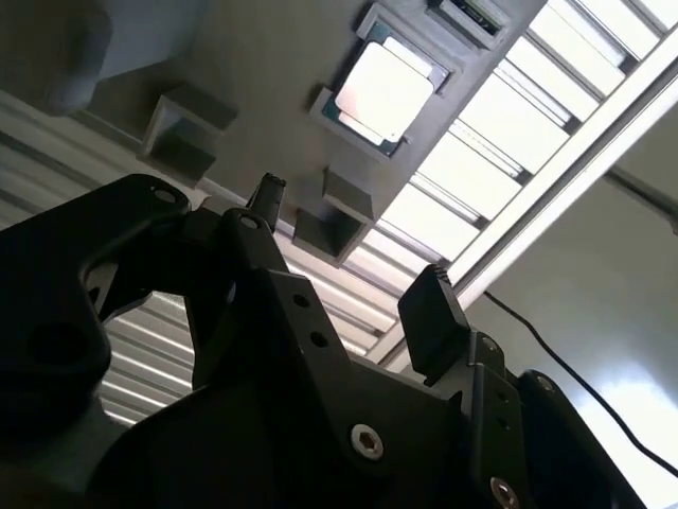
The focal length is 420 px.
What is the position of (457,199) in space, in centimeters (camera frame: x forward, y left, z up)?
(27.9, -7.9, 3.6)

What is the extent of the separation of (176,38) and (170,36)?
11mm

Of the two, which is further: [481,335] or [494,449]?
[481,335]

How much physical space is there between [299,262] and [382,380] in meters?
0.220

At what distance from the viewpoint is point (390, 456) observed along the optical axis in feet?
0.203

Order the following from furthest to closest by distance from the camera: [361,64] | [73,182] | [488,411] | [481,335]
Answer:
[73,182] → [361,64] → [481,335] → [488,411]

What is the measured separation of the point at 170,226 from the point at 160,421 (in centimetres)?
4.6

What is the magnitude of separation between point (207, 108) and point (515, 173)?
0.627 feet

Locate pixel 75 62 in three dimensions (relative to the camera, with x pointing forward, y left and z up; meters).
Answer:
(0.103, 0.065, 0.048)

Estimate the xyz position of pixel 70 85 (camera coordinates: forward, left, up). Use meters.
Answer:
(0.106, 0.069, 0.043)

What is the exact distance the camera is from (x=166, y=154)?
0.228 m

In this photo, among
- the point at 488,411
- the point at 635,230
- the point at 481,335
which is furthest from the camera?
the point at 635,230

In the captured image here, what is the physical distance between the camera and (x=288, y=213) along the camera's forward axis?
27.6 centimetres

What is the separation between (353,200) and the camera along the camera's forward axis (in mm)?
243

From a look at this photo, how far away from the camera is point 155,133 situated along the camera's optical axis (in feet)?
0.684

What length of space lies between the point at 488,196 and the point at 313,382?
24.1 cm

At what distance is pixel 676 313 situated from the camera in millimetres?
529

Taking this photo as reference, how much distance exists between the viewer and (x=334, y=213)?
275mm

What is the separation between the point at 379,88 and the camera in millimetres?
221

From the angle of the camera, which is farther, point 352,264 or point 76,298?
point 352,264

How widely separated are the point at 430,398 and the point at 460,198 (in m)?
0.209

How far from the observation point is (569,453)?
9.3 centimetres

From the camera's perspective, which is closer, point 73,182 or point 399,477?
point 399,477
